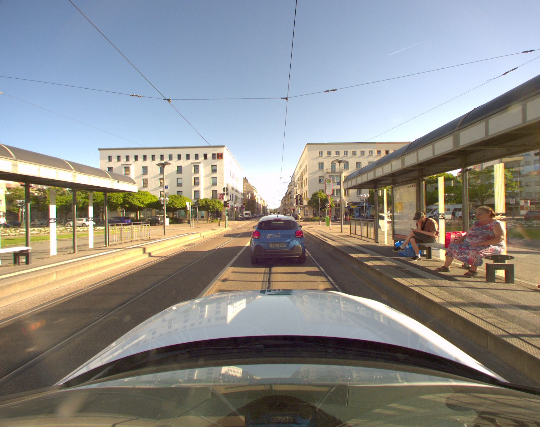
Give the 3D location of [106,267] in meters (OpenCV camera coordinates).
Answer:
(-4.68, 1.53, 5.65)

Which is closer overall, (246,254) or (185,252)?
(246,254)

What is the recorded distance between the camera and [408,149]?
4380mm

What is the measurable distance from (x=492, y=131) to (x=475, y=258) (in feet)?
7.38

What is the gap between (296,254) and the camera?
19.0ft

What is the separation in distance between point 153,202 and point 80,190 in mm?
36814

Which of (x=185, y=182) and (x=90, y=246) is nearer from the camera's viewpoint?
(x=90, y=246)

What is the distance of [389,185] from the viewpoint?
24.5ft

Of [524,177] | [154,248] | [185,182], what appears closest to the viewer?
[154,248]

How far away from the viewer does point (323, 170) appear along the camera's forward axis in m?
48.2

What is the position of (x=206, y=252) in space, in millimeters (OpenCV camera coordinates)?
(-2755, 1631, 8276)

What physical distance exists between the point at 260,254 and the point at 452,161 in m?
5.32

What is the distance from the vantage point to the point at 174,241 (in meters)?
9.91

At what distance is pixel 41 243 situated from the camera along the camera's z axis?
12.1m

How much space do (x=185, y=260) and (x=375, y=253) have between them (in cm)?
609

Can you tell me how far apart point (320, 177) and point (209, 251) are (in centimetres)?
4342

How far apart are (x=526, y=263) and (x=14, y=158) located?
12.4 metres

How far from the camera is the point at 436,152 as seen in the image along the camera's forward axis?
354 centimetres

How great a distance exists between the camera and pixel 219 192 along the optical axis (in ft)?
159

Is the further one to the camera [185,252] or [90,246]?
[90,246]

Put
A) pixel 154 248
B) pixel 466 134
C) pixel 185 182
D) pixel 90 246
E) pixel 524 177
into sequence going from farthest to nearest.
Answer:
1. pixel 524 177
2. pixel 185 182
3. pixel 90 246
4. pixel 154 248
5. pixel 466 134

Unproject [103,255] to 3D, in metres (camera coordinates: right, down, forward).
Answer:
(-5.33, 1.33, 6.33)

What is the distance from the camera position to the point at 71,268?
4941 millimetres
